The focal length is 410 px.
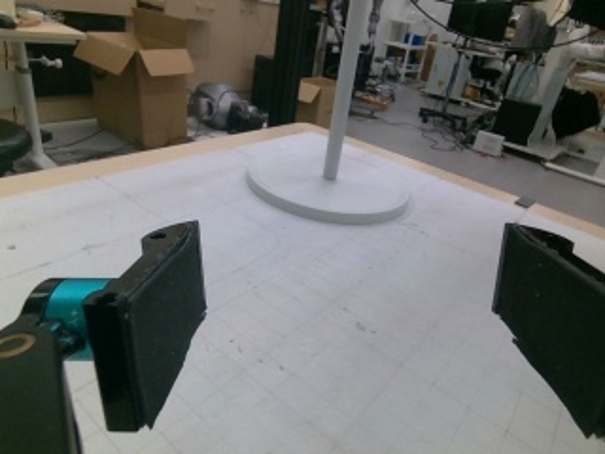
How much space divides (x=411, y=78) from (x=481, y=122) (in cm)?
163.3

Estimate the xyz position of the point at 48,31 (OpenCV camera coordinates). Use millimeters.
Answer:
(-834, -642, 1350)

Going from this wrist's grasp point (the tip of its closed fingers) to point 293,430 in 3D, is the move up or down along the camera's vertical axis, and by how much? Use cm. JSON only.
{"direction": "down", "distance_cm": 10.4}

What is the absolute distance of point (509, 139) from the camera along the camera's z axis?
3213 mm

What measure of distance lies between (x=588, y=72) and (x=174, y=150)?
3708 millimetres

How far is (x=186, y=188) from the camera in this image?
0.468 metres

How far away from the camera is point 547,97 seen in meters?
3.120

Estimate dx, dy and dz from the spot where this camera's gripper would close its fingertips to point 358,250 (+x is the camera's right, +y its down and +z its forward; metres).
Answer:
(0.043, 0.016, 0.288)

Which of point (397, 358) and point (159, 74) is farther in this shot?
point (159, 74)

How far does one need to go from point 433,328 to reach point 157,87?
2.129m

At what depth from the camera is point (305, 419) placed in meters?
0.232

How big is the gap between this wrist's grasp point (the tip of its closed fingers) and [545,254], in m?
0.049

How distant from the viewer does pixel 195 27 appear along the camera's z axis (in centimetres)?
269.5

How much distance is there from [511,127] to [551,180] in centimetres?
60.1

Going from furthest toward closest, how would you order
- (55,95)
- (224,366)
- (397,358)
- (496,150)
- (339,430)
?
(496,150) → (55,95) → (397,358) → (224,366) → (339,430)

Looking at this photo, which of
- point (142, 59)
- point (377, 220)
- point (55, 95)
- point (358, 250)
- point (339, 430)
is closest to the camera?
point (339, 430)

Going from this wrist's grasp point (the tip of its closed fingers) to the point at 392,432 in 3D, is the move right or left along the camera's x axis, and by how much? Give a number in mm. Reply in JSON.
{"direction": "right", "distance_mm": 39}

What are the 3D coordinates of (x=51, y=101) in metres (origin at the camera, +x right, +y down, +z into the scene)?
(-1.368, -0.687, 2.251)

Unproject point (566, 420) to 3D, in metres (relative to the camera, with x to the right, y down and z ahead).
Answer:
(0.167, 0.123, 0.254)

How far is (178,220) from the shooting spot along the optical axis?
1.326ft

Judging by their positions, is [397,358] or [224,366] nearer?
[224,366]

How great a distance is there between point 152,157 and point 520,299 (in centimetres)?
51.2

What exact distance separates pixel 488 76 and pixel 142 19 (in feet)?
9.241

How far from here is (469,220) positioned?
19.77 inches

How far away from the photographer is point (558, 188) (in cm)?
269.7

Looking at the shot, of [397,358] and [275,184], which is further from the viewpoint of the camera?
[275,184]

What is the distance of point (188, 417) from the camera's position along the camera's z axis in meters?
0.224
